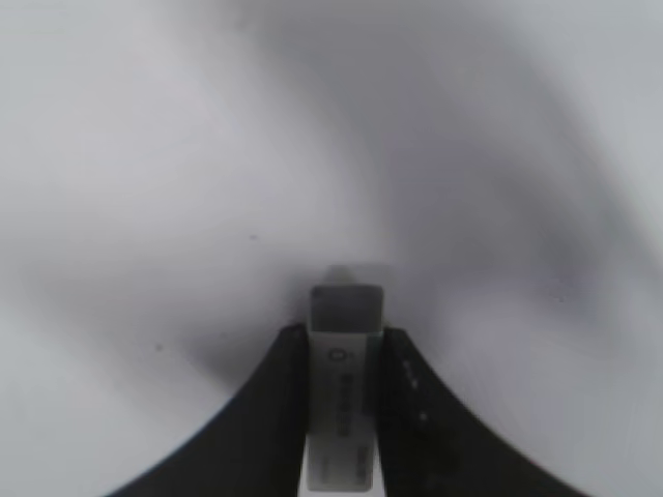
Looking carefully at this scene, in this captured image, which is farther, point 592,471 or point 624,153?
point 592,471

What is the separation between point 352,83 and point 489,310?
0.198 feet

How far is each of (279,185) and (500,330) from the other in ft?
0.20

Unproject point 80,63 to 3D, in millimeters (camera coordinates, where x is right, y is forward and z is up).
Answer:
(-45, 91, 30)

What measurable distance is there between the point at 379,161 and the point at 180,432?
0.08 metres

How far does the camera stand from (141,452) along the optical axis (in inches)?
5.09

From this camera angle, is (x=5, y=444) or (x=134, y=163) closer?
(x=134, y=163)

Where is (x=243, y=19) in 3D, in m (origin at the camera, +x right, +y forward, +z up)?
(-0.015, 0.090, 0.037)

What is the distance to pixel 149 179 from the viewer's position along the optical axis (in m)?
0.10

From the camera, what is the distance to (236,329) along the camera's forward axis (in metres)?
0.12

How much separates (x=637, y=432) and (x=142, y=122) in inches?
5.64

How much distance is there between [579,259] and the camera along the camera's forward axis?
0.372ft

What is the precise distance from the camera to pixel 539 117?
0.327 ft

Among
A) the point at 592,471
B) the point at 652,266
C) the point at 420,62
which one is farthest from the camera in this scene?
the point at 592,471

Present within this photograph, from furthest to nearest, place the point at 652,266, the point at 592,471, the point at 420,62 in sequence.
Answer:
1. the point at 592,471
2. the point at 652,266
3. the point at 420,62

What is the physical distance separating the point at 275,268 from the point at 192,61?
0.146 feet

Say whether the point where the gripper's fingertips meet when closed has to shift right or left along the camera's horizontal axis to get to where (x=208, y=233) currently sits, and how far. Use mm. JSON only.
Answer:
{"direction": "left", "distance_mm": 28}

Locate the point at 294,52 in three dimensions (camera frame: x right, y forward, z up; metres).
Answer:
(-0.007, 0.092, 0.032)

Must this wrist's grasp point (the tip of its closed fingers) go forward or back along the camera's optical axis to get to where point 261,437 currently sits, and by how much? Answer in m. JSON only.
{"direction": "back", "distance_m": 0.045}

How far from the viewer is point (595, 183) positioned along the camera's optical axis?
0.11 meters

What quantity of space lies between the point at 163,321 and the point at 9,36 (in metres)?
0.06

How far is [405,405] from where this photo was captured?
85 mm

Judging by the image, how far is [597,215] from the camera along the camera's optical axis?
10.9 centimetres

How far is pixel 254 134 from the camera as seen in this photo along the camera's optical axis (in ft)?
0.32

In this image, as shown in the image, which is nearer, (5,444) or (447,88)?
(447,88)

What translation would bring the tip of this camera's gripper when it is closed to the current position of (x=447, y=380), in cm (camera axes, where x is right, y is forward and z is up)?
(2.6, 0.5, -0.1)

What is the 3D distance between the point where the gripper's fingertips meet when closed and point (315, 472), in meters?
0.02
